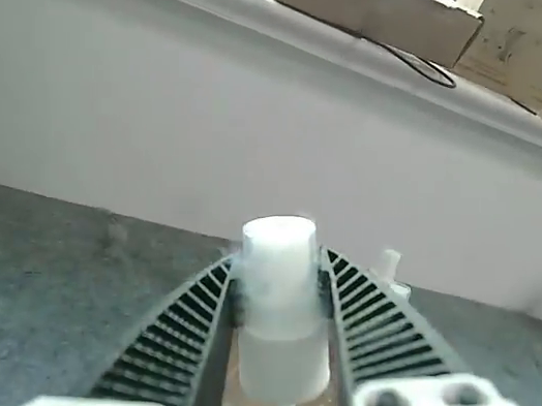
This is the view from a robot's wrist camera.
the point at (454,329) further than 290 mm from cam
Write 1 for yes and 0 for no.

1

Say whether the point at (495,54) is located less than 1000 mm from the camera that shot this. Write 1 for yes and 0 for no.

1

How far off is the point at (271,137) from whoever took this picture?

about 49.7 cm

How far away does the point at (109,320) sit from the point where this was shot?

about 38.8 cm

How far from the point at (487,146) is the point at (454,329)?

about 22.4 cm

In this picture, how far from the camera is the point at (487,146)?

about 53.9 cm

